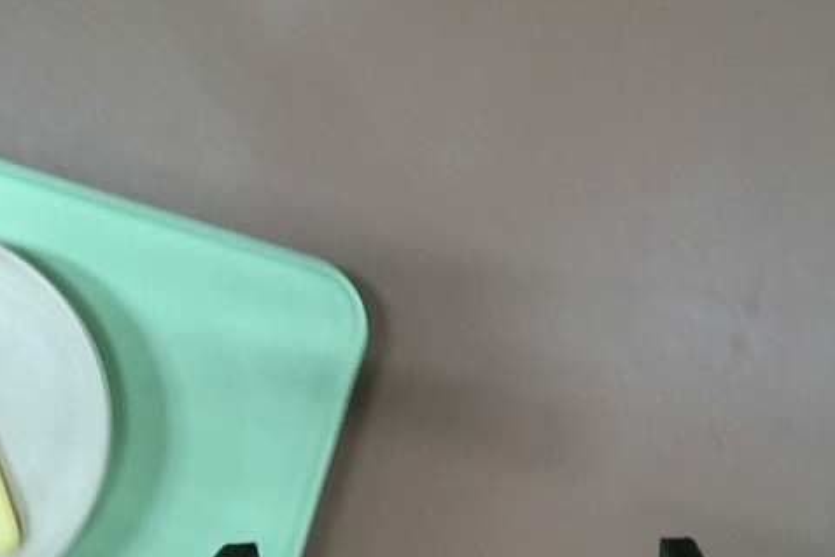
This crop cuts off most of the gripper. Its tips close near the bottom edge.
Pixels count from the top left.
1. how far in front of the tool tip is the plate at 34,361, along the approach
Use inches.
7.7 in from the fingertips.
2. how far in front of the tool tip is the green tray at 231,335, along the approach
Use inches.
7.7 in from the fingertips.
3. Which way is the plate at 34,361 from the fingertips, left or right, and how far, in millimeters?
237 mm left, roughly.
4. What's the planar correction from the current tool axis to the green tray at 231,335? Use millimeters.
Move the gripper 131 mm left and 23 mm up.
